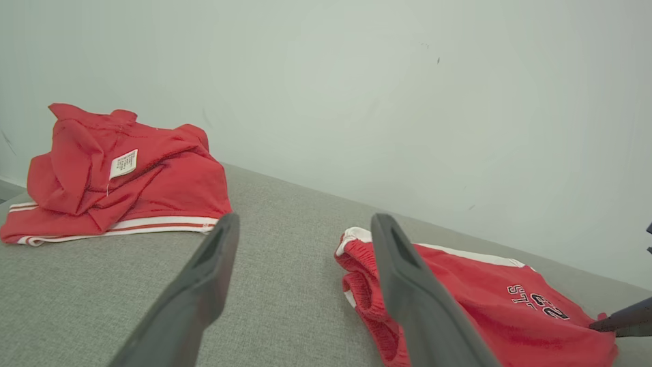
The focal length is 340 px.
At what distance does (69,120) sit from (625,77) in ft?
2.720

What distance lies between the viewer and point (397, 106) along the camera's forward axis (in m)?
0.632

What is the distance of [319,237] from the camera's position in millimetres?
372

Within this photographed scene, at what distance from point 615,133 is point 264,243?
26.67 inches

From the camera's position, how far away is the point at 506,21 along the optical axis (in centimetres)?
58.0

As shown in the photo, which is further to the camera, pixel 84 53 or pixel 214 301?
pixel 84 53

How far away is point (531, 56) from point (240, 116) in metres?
0.530

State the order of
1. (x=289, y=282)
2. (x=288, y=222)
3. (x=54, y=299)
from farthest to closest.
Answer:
(x=288, y=222), (x=289, y=282), (x=54, y=299)

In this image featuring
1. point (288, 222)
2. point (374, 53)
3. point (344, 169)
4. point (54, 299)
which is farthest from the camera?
point (344, 169)

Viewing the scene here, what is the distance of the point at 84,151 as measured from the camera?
30.7 centimetres

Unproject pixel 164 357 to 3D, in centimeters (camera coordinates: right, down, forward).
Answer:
(-3.0, 3.2, 5.8)

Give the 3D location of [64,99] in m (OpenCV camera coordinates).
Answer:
(-0.547, -0.176, 0.655)

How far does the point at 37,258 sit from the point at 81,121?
0.139 metres

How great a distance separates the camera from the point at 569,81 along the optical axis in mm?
608

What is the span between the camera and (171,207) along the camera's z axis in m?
0.312

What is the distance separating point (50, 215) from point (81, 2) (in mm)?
526

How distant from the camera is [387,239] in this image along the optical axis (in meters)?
0.093

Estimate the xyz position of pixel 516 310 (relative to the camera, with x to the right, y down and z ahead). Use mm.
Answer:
(151, 101, 274)

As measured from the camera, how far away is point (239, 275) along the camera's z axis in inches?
11.22

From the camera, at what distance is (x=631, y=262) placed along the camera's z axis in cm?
72.8

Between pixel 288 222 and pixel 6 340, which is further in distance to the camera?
pixel 288 222

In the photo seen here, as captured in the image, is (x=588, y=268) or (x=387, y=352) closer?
(x=387, y=352)

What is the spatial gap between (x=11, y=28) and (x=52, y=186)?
58.6 centimetres
